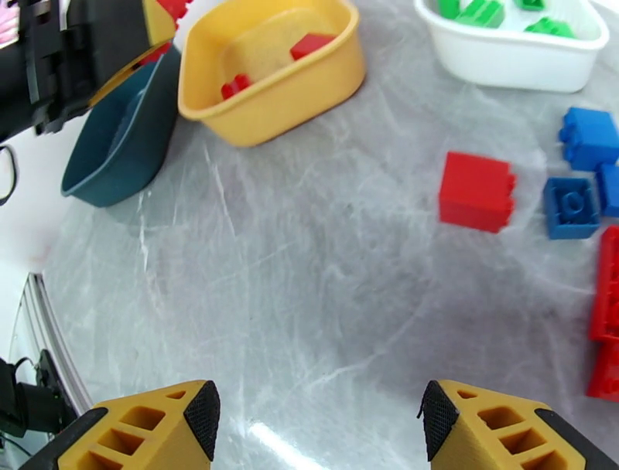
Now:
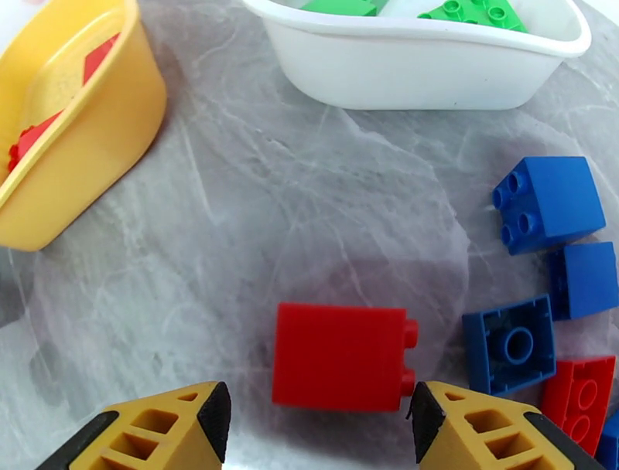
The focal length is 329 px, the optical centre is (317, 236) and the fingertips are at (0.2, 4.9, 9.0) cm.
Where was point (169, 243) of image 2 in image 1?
[368, 143]
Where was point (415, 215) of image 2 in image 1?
[514, 141]
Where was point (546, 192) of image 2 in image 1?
[583, 124]
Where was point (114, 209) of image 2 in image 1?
[325, 125]
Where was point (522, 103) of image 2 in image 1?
[579, 89]
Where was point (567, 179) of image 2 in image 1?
[598, 122]
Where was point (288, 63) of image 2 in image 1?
[444, 54]
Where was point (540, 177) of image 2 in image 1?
[580, 117]
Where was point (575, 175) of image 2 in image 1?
[602, 121]
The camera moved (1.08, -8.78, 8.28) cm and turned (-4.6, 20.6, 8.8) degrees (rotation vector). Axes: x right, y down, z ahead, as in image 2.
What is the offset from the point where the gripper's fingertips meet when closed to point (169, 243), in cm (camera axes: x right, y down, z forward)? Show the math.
In image 1: (368, 143)
Lens distortion: small
Corrected for the turn = (368, 143) rotated by (4.6, -20.6, -8.8) degrees = (231, 114)
Disparity in y = 114 - 243 = -129 px
Pixels from centre = 114 - 236 = -122 px
Depth = (focal length × move down - pixels from centre × move ahead) / disparity = (329 × (-8.78) - (-122) × 8.28) / (-129) = (-2888.62 - (-1010.16)) / (-129) = -1878.46 / (-129) = 14.6 cm
Right of the camera ≈ -7.1 cm
Down from the camera ≈ 0.3 cm
From the fingertips = (right, down, depth) - fingertips = (-7.1, 0.3, 14.6) - (0.2, 4.9, 9.0) = (-7.3, -4.6, 5.6) cm
Between the fingers? no
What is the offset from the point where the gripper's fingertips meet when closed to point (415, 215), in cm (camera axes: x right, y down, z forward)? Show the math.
In image 1: (514, 141)
Lens distortion: too large to triangulate
Estimated depth ≈ 13.1 cm
Right of the camera = (x - centre x) × depth / focal length = (415 - 317) × 13.1 / 329 = 3.9 cm
Down from the camera = (y - centre y) × depth / focal length = (215 - 236) × 13.1 / 329 = -0.8 cm
From the fingertips = (right, down, depth) - fingertips = (3.9, -0.8, 13.1) - (0.2, 4.9, 9.0) = (3.7, -5.7, 4.1) cm
Between the fingers? no
